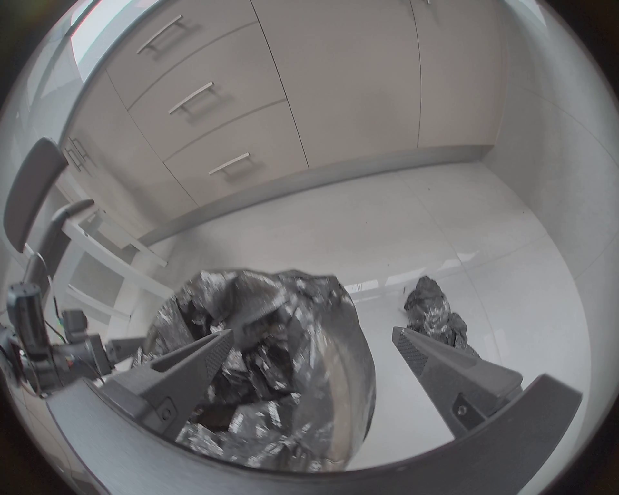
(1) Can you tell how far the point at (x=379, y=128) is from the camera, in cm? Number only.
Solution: 40.7
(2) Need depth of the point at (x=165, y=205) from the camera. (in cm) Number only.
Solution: 54.4
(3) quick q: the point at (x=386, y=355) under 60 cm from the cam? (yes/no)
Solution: yes
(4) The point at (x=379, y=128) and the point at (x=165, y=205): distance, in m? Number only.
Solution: 0.829
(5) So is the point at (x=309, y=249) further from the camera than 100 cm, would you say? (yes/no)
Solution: no
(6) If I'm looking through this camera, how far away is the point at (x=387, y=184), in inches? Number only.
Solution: 21.4
